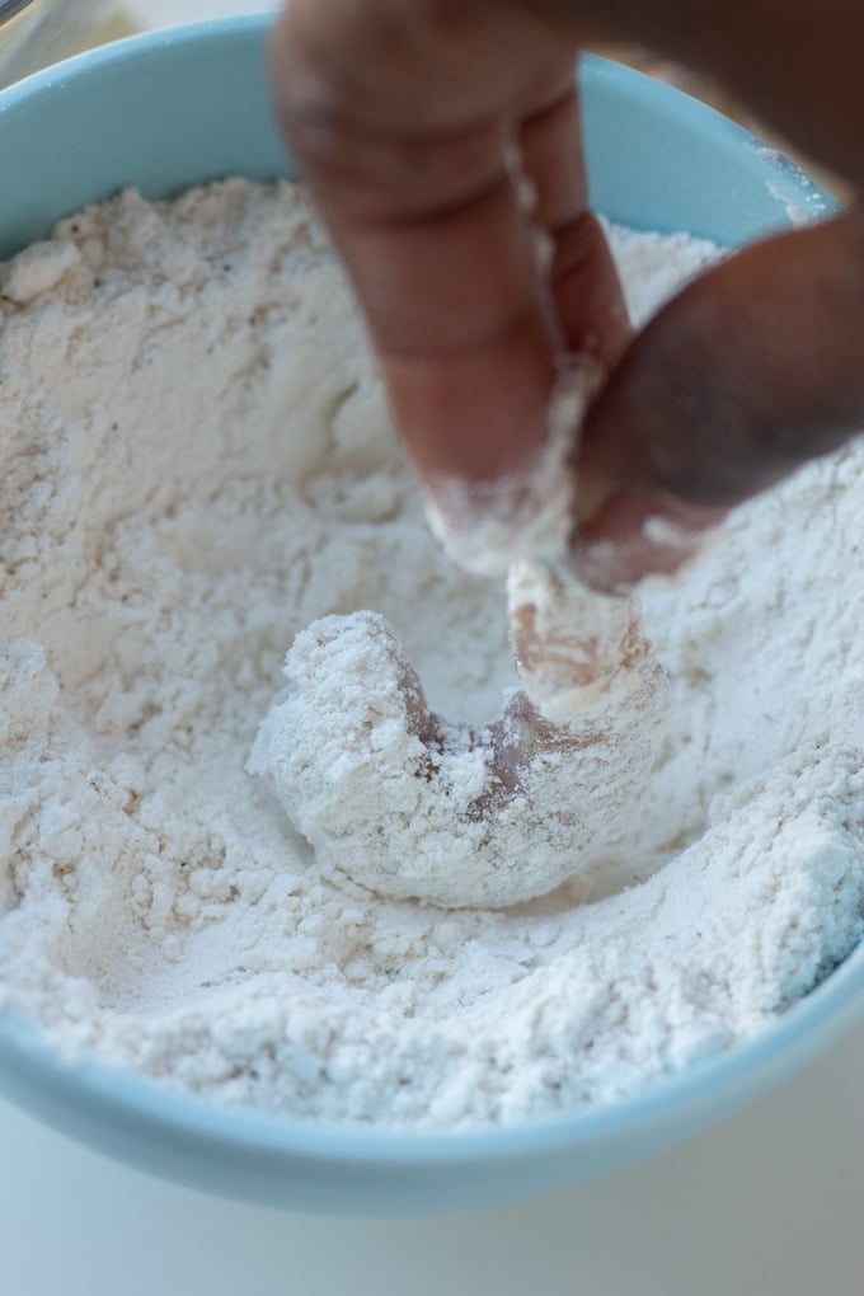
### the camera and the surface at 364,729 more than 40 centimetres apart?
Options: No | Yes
No

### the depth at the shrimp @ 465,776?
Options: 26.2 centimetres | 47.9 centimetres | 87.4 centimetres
26.2 centimetres

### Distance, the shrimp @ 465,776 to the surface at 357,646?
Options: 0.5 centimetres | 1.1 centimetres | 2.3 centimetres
2.3 centimetres

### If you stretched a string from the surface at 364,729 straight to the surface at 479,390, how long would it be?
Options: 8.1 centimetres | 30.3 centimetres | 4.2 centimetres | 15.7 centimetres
8.1 centimetres

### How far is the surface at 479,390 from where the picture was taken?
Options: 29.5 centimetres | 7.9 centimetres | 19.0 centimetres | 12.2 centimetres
19.0 centimetres

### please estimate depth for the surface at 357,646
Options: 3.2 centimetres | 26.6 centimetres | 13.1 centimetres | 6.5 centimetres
26.6 centimetres

